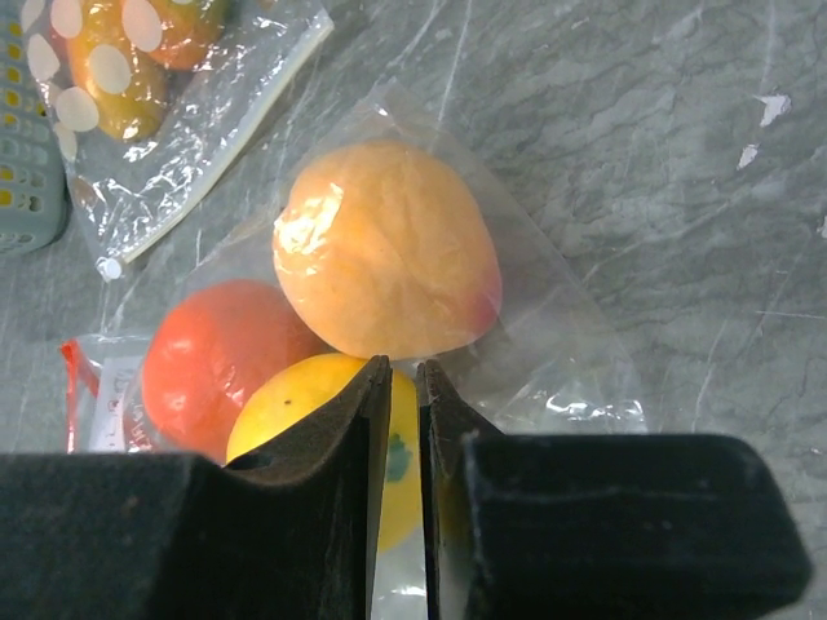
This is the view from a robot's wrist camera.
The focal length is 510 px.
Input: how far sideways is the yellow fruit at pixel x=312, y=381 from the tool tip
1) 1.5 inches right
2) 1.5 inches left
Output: 2) 1.5 inches left
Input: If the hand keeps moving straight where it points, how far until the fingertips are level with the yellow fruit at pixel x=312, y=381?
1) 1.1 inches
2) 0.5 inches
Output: 2) 0.5 inches
